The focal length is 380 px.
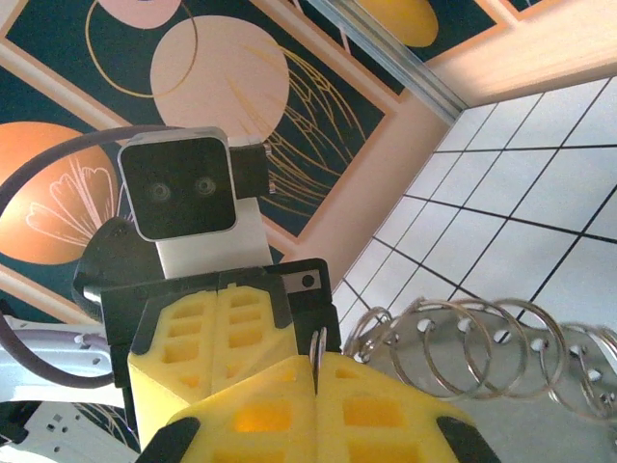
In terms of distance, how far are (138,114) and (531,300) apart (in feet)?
2.237

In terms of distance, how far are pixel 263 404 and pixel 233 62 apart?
736 millimetres

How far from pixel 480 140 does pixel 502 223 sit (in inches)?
8.41

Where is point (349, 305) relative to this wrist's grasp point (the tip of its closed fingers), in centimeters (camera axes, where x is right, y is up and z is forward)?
(7.0, -8.7, 57.0)

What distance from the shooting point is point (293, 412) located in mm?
66

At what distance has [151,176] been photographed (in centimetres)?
15.1

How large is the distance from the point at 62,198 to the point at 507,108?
784 millimetres

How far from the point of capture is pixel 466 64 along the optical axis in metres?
0.639

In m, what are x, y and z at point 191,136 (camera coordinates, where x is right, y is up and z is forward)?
(-0.046, 0.039, 0.150)

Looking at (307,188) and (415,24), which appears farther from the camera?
(307,188)

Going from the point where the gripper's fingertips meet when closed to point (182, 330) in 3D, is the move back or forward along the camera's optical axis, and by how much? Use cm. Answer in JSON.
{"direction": "forward", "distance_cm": 3.4}

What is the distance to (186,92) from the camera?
0.700 metres

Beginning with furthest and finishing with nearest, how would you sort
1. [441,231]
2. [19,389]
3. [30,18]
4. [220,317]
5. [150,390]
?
[30,18] → [441,231] → [19,389] → [220,317] → [150,390]

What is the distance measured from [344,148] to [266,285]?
0.652 meters

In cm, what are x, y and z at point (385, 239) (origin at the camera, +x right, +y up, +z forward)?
(14.0, -0.8, 69.4)

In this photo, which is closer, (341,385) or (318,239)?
(341,385)

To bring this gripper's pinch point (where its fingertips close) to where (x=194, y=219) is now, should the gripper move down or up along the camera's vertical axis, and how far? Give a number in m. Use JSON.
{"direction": "up", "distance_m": 0.041}

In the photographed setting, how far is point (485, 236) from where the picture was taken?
464 mm

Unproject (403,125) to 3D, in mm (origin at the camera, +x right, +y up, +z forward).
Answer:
(194, 224, 776)

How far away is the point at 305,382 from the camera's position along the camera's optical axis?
0.247ft

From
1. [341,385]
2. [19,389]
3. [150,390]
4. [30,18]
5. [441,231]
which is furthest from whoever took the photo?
[30,18]

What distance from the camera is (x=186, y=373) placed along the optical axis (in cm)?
10.4

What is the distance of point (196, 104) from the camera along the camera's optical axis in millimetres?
707

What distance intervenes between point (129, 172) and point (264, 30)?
65.7cm

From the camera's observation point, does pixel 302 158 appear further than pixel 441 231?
Yes

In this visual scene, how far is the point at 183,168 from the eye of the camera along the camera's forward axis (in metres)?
0.153

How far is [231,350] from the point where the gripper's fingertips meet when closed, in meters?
0.031
